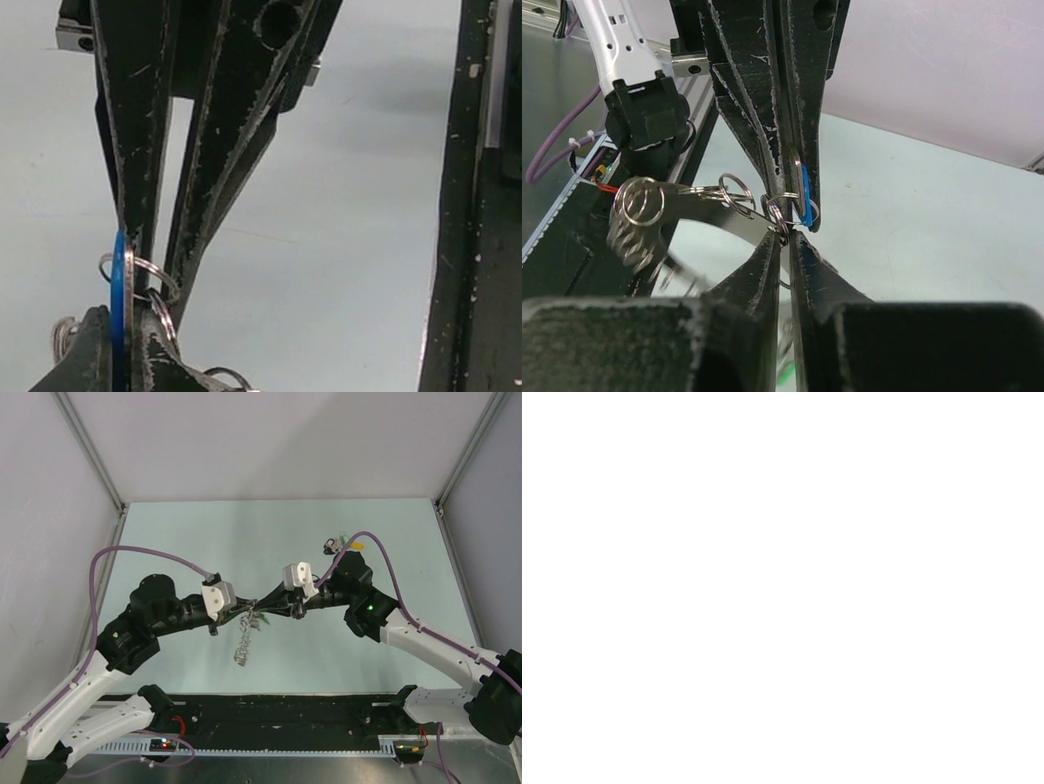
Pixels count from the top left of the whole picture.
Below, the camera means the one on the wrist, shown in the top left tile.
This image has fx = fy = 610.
Q: Quick one: depth of the blue-headed key at pixel (115, 307)?
[A] 4.9 inches
[B] 9.6 inches
A: [A] 4.9 inches
Q: What is the Euclidean distance between the blue-headed key at pixel (115, 307) and point (183, 202)?
[A] 1.7 inches
[B] 1.2 inches
A: [B] 1.2 inches
Q: How far from point (0, 123) is point (345, 324)?
[A] 15.1 inches
[B] 23.3 inches
A: [A] 15.1 inches
Q: Please give distance of point (413, 50) from point (196, 32).
[A] 10.8 inches
[B] 19.3 inches
A: [B] 19.3 inches
Q: How much farther into the scene does point (413, 50) lie than point (196, 32)?
[A] 18.1 inches
[B] 9.4 inches
A: [A] 18.1 inches
Q: Quick one: depth of point (23, 361)?
[A] 5.0 inches
[B] 9.4 inches
[C] 2.6 inches
[D] 17.6 inches
A: [D] 17.6 inches
Q: depth from camera for point (345, 324)
[A] 18.0 inches
[B] 81.0 inches
[C] 8.5 inches
[D] 38.1 inches
A: [A] 18.0 inches
Q: Can you tell how far point (0, 123) is from the camera?
[A] 10.6 inches
[B] 22.9 inches
[C] 49.8 inches
A: [B] 22.9 inches
